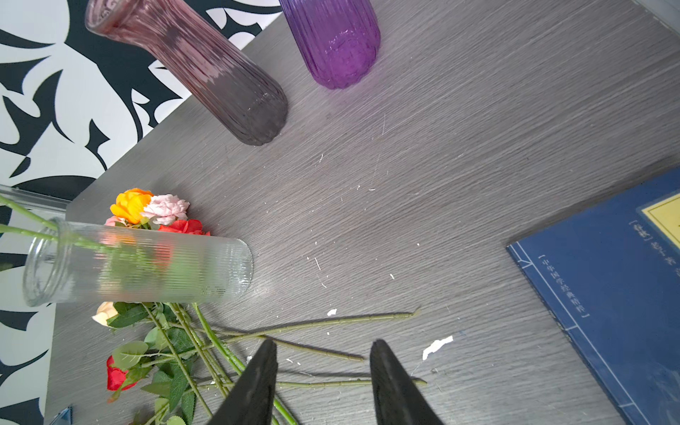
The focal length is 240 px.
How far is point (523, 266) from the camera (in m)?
0.204
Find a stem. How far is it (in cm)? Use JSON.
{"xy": [192, 384], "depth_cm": 32.5}
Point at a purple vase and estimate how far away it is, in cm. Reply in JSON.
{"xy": [334, 27], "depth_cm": 26.7}
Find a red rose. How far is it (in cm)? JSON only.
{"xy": [192, 226], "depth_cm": 38.6}
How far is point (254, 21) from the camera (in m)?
0.480
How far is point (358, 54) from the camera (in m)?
0.296
